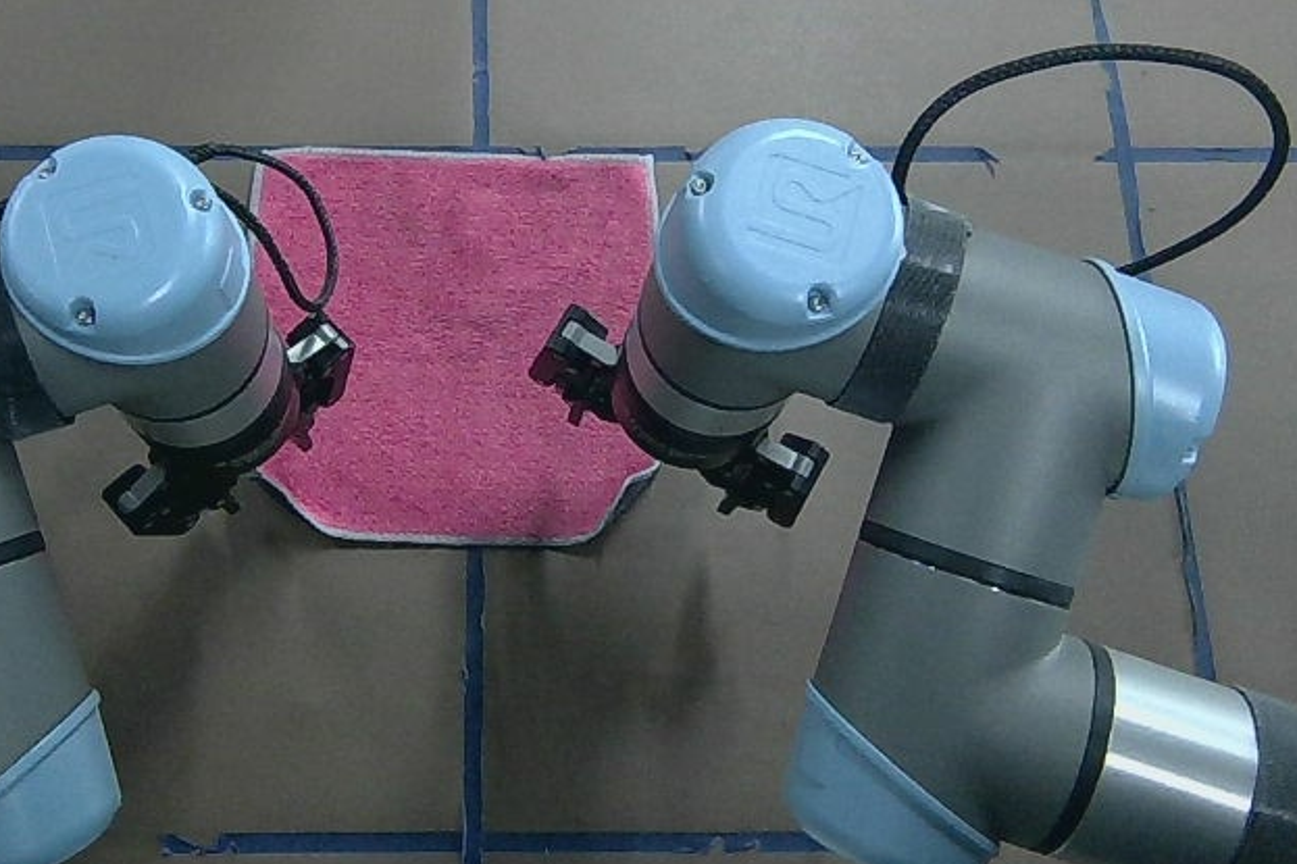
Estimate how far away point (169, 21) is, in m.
0.932
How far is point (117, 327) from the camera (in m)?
0.478
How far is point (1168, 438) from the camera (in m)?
0.485
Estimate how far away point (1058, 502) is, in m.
0.485
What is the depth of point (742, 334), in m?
0.490
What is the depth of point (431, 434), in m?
0.830
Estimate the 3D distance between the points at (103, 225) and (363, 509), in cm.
36.2
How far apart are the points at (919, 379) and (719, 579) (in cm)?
33.5
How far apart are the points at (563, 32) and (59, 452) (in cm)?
40.3
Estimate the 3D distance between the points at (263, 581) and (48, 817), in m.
0.312
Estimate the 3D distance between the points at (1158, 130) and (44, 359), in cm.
70.2
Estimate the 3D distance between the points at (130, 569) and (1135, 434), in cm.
53.5
